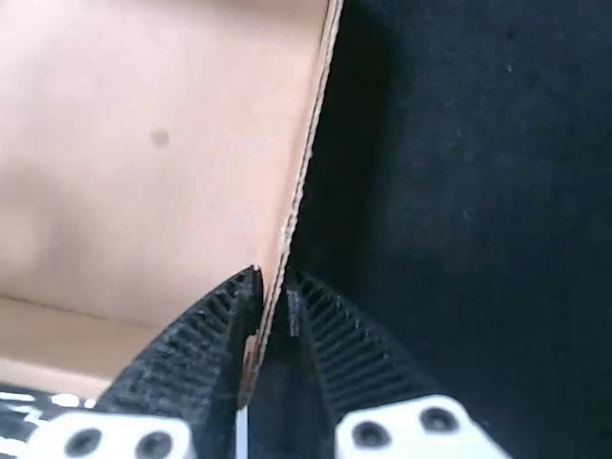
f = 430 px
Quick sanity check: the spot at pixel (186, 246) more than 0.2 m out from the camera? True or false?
false
